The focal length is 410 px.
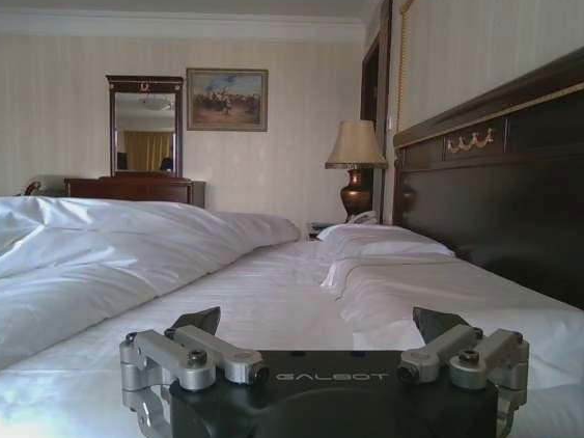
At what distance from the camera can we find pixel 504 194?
113.3 centimetres

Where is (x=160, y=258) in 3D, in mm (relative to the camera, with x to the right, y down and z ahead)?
(-353, 108, 1094)

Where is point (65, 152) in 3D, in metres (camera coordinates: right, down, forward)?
(-2.244, -0.665, 4.044)

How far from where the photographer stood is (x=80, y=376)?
656 mm

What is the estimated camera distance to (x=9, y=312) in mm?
722

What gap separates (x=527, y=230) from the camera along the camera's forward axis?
39.99 inches

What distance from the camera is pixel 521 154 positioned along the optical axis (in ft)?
3.44

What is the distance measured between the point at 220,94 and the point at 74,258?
3.34m

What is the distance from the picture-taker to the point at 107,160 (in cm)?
404.9

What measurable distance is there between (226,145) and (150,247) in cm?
307.1

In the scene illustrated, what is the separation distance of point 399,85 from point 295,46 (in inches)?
71.24

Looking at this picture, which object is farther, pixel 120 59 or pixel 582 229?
pixel 120 59

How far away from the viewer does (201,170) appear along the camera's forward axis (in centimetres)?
405.6

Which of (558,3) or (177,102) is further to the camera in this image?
(177,102)

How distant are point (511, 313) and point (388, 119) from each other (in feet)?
7.54

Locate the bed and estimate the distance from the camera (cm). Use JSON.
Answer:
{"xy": [282, 301], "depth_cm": 110.5}

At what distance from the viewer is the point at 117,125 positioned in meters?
3.98

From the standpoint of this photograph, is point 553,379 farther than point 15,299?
No
